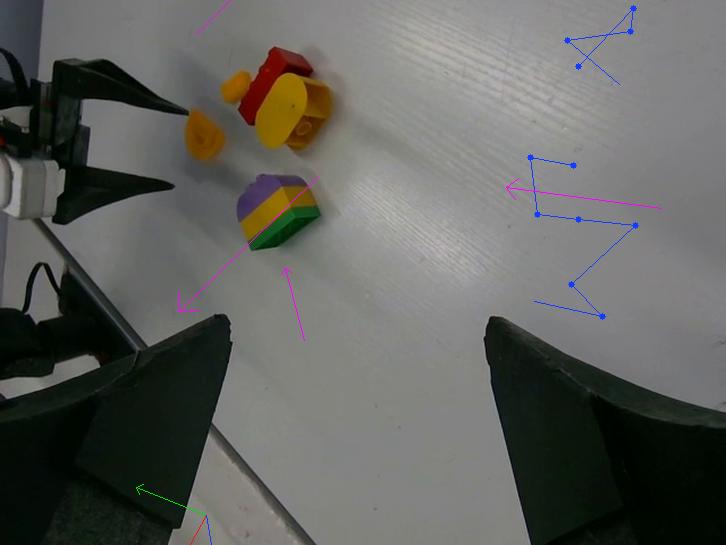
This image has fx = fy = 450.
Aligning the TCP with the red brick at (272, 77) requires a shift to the left.
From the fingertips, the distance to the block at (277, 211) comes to 24 cm.
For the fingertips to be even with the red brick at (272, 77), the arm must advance 26 cm.
